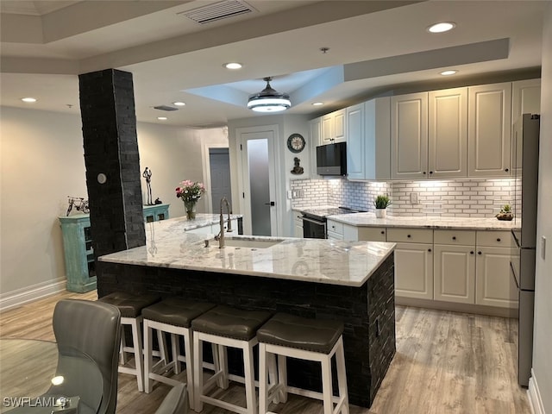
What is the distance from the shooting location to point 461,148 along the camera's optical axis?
3.75 metres

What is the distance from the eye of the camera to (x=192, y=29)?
247 centimetres

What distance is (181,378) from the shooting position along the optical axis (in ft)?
8.91

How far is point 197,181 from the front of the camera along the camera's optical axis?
24.2 ft

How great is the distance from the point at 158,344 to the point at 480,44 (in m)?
3.74

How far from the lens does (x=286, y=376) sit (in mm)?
2467

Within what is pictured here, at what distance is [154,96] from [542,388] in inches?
165

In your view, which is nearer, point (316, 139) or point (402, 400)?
point (402, 400)

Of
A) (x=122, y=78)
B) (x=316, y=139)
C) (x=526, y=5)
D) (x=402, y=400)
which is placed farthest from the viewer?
(x=316, y=139)

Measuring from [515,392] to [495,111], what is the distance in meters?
2.52

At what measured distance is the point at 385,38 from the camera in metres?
2.42

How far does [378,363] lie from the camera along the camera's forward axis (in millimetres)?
2475

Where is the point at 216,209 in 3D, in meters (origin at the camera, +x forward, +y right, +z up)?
(7.87, -1.29, -0.05)

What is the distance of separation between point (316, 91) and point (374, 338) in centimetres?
303

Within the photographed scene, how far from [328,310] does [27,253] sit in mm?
4168

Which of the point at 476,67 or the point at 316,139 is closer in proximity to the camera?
the point at 476,67

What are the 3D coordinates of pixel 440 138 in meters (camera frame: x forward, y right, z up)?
(3.83, 1.72, 0.72)

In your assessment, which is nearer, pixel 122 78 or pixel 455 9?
pixel 455 9

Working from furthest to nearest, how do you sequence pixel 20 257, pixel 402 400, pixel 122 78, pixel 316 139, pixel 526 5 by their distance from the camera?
1. pixel 316 139
2. pixel 20 257
3. pixel 122 78
4. pixel 402 400
5. pixel 526 5

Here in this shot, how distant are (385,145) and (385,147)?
30 mm

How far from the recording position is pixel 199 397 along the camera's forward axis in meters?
2.34

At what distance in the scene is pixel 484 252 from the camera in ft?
11.5

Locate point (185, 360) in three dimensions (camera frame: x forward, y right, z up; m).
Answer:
(2.55, -0.63, -1.07)
